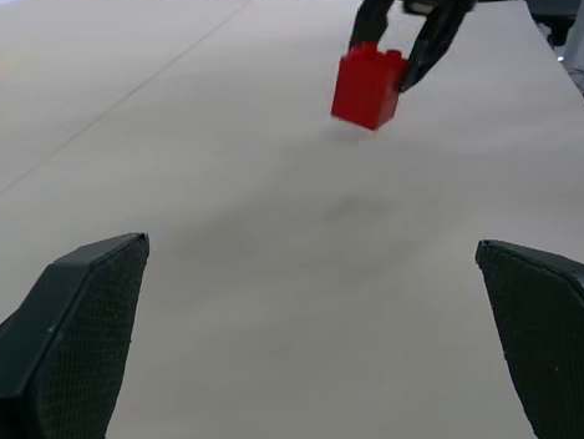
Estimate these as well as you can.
the red cube depth (from camera) (metres) ... 0.314
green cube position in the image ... not in view
